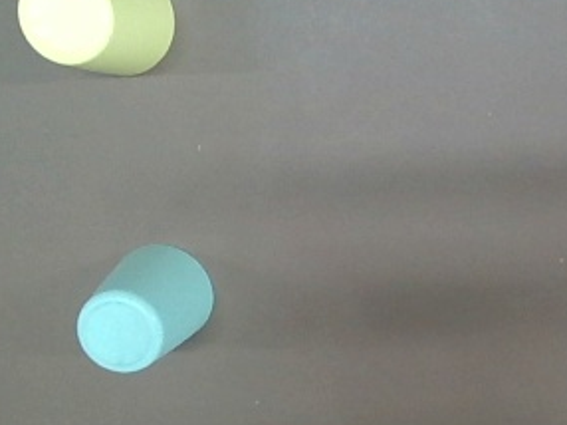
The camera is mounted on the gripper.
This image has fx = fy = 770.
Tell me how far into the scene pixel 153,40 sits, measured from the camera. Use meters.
~0.530 meters
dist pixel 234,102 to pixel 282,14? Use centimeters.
~6.9 centimeters
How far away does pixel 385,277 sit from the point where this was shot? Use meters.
~0.560 meters
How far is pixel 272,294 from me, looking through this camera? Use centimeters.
~58.0 centimeters
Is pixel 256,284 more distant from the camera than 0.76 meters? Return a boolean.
False
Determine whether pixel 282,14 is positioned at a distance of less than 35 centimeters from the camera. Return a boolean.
False
